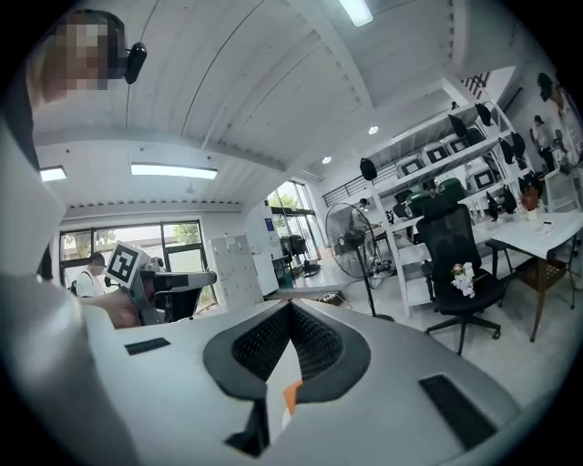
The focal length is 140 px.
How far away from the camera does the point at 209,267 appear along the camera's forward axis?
2.942 metres

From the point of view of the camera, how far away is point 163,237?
101.64 inches

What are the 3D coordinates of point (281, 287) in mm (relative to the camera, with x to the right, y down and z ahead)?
(-237, 1595, 3715)

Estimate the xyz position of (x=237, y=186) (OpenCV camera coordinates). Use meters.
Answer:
(-1.234, -1.057, 3.069)

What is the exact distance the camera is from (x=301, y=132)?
6.689ft

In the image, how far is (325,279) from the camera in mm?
3037

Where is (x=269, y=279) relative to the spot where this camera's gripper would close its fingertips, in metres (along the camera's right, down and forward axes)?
(-0.520, 1.231, 3.346)

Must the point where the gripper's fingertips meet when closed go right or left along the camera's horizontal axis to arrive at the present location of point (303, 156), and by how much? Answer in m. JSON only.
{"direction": "right", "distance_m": 0.291}

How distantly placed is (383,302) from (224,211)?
4048 mm

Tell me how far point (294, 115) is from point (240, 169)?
145.1cm

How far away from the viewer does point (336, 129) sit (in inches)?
80.90

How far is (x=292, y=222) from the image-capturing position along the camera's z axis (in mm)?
6083

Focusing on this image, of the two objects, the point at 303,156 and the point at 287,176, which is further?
the point at 287,176

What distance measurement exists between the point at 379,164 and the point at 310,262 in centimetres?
371.1

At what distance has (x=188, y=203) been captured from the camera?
2.900 meters

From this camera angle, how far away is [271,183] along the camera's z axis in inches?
122.70

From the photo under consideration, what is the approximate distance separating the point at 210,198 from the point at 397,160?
3895 millimetres

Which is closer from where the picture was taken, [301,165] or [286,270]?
[301,165]

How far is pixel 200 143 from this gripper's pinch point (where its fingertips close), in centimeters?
224.4

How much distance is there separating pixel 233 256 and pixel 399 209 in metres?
3.312

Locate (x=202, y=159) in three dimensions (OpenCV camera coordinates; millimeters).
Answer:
(-1423, -1167, 1899)

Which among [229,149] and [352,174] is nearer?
[229,149]

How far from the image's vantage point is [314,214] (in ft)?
24.680

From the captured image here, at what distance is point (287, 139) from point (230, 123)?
997 mm

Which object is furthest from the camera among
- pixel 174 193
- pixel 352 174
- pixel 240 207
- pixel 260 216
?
pixel 352 174

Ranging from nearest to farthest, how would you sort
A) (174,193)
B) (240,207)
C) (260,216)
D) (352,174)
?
(174,193)
(240,207)
(260,216)
(352,174)

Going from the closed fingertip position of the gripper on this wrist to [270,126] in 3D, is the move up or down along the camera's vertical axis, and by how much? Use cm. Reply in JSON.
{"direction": "up", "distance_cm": 161.4}
